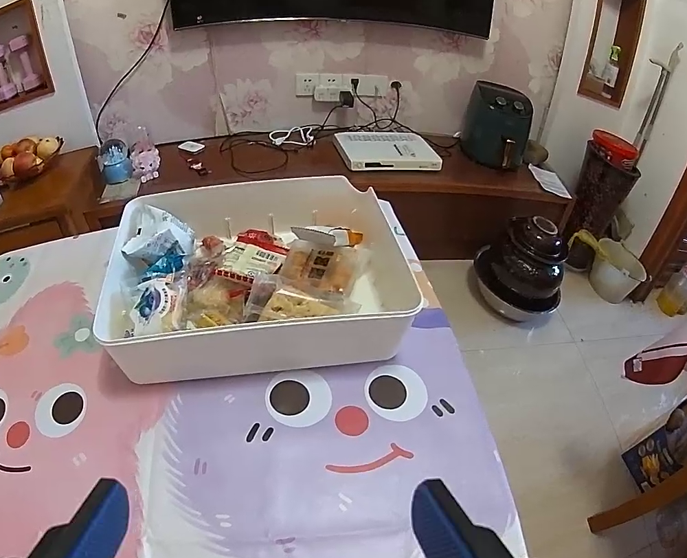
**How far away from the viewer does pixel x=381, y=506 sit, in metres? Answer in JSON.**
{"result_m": 0.33}

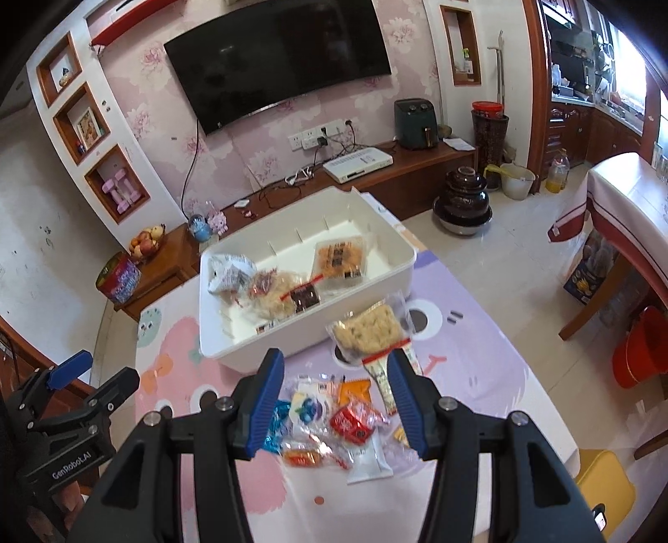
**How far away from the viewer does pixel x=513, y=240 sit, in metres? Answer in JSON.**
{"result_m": 1.16}

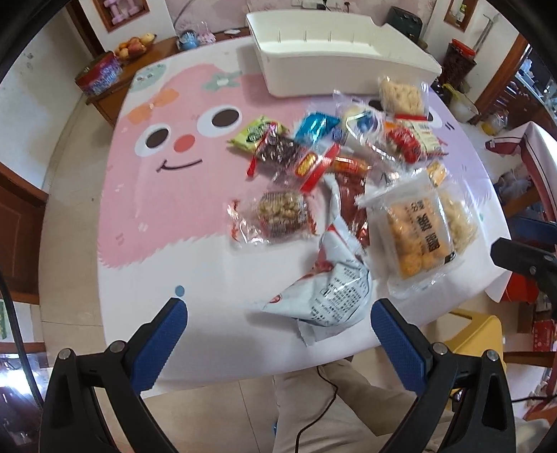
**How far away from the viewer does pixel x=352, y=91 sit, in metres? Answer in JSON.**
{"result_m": 0.31}

